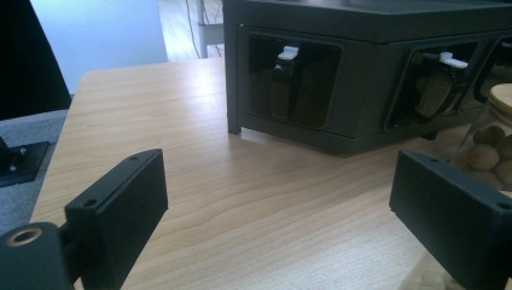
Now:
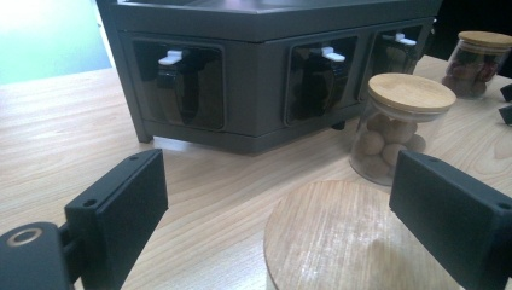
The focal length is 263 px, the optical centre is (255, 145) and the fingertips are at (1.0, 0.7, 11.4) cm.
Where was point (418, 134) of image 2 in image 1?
out of view
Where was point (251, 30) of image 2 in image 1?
[377, 31]
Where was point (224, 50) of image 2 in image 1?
[343, 49]
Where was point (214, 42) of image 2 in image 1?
[335, 41]
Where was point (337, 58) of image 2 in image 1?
[458, 64]
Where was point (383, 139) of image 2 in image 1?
[498, 154]
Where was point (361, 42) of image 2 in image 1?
[479, 49]
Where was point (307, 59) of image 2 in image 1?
[420, 64]
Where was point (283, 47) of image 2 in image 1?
[403, 50]
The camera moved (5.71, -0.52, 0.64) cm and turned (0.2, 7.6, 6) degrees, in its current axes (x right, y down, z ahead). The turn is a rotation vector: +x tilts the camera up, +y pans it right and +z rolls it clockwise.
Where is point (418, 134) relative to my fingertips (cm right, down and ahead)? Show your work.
In image 1: out of view, so can't triangulate
Estimated depth ≈ 20.5 cm
Right of the camera = (x - centre x) * depth / focal length = (418 - 255) * 20.5 / 263 = 12.7 cm
Down from the camera = (y - centre y) * depth / focal length = (134 - 145) * 20.5 / 263 = -0.9 cm
Offset = (right, down, depth) - fingertips = (12.7, -0.9, 20.5) - (1.0, 0.7, 11.4) = (11.7, -1.6, 9.1) cm
Would closing now pinch that exact spot? no
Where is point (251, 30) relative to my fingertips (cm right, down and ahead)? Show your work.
In image 1: (377, 31)
Lens distortion: small
Corrected for the turn = (377, 31) rotated by (-0.2, -7.6, -6) degrees = (325, 28)
Shift in x = 325 - 251 = 74 px
Pixels from centre = 325 - 255 = 70 px
Depth = (focal length * move right - pixels from centre * move ahead) / shift = (263 * 5.71 - 70 * 0.64) / 74 = (1501.73 - 44.8) / 74 = 1456.93 / 74 = 19.7 cm
Right of the camera = (x - centre x) * depth / focal length = (251 - 255) * 19.7 / 263 = -0.3 cm
Down from the camera = (y - centre y) * depth / focal length = (30 - 145) * 19.7 / 263 = -8.6 cm
Offset = (right, down, depth) - fingertips = (-0.3, -8.6, 19.7) - (1.0, 0.7, 11.4) = (-1.3, -9.3, 8.3) cm
Would closing now pinch that exact spot? no
